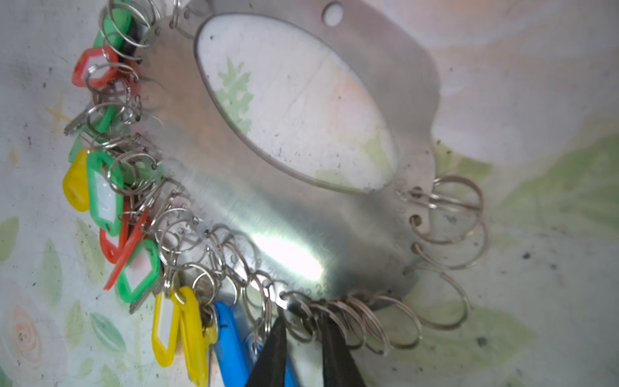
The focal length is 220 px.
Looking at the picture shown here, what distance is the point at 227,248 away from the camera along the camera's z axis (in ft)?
0.370

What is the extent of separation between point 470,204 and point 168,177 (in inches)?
5.68

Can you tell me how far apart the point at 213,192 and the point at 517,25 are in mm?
134

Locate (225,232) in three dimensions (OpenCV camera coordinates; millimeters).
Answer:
(-41, 14, 113)

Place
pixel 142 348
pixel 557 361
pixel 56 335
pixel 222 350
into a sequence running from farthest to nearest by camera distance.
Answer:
pixel 56 335, pixel 142 348, pixel 222 350, pixel 557 361

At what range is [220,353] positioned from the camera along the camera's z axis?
0.109 meters

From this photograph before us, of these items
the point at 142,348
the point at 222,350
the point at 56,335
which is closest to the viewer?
the point at 222,350

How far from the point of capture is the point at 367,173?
0.295 feet

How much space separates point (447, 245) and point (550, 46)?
0.225 ft

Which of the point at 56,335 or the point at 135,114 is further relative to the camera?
the point at 56,335

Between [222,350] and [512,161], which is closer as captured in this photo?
[512,161]

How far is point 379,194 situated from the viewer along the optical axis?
0.089 meters

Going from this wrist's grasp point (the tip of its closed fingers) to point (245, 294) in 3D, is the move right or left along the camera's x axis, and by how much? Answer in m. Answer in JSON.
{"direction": "left", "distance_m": 0.028}

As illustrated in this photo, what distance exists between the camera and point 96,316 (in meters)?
0.150

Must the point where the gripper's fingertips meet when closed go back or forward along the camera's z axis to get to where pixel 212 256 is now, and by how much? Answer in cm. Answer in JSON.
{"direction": "forward", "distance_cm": 2.2}

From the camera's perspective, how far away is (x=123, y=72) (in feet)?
0.396

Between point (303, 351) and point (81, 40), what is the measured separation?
0.217 m

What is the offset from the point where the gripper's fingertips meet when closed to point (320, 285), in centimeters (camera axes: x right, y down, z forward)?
(0.9, -1.6, 0.4)

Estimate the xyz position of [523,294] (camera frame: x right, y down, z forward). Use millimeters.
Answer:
(78, 29, 76)

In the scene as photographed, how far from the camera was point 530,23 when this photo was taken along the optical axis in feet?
0.235

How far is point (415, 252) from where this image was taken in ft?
0.283

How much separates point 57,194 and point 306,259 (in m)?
0.188

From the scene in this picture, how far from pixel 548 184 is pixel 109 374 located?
258 millimetres

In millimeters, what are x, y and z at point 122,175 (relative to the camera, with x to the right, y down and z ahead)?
(-101, -16, 122)

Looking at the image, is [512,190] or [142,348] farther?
[142,348]

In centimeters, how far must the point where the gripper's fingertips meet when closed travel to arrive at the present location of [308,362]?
2.2

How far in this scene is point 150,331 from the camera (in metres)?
0.135
